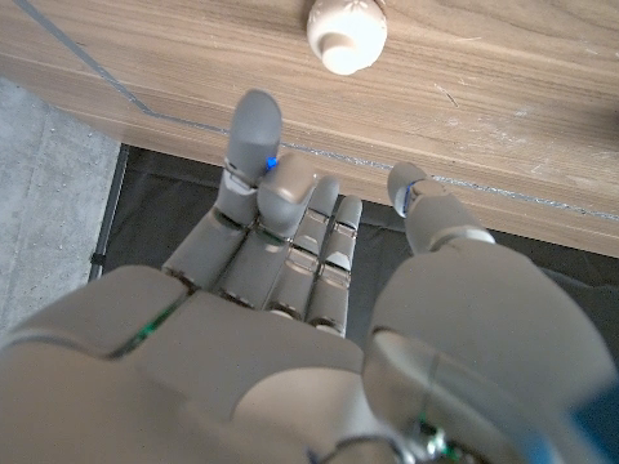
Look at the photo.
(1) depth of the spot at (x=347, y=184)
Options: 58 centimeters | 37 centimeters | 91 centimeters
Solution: 58 centimeters
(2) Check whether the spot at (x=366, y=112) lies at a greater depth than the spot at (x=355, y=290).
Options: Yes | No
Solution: No
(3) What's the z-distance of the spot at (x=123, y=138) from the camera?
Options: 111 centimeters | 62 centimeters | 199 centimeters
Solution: 62 centimeters
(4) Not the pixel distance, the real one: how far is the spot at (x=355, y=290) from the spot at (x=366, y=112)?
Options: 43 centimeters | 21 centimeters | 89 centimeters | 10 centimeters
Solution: 43 centimeters
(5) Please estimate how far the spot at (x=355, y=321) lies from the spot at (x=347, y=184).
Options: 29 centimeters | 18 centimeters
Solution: 29 centimeters
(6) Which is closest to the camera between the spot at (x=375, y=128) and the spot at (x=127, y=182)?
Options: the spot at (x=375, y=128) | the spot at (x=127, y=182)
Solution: the spot at (x=375, y=128)
